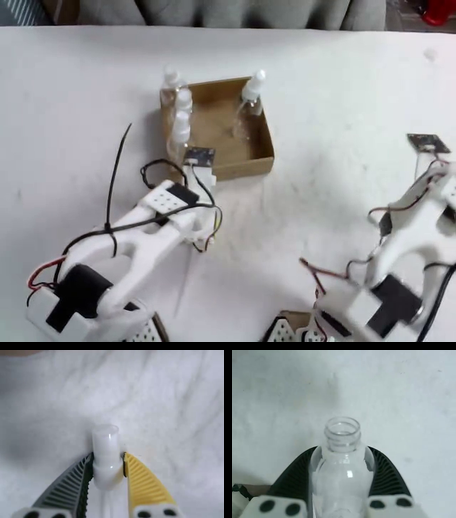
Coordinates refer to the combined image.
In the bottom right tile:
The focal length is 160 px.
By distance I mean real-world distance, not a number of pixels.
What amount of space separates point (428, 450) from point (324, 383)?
0.147 metres

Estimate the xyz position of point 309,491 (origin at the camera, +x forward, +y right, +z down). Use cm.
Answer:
(8.8, -2.1, 3.2)

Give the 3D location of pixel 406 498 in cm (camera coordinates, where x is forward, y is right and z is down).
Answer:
(8.0, 3.0, 3.2)

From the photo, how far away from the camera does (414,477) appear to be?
21.3 cm

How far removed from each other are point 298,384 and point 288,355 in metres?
0.027

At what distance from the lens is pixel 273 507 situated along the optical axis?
0.235ft

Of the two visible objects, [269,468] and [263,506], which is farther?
[269,468]

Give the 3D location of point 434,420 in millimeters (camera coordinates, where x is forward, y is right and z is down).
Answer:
(177, 98, -15)

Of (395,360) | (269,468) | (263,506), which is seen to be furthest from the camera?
(269,468)

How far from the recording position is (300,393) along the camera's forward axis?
16.4 cm

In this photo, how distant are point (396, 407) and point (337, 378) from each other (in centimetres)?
6.9

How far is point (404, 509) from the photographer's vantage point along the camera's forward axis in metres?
0.074

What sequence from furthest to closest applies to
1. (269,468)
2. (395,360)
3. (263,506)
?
(269,468)
(395,360)
(263,506)

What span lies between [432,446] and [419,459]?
0.022 m

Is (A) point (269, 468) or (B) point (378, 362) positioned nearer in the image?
(B) point (378, 362)

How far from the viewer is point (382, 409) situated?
6.71 inches

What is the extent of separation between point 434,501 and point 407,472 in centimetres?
7.3

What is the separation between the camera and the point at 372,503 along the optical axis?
0.077 meters

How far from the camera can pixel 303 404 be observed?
0.556ft

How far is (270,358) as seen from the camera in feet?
0.495

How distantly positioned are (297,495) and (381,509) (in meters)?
0.043

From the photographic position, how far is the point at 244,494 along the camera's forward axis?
0.226 metres
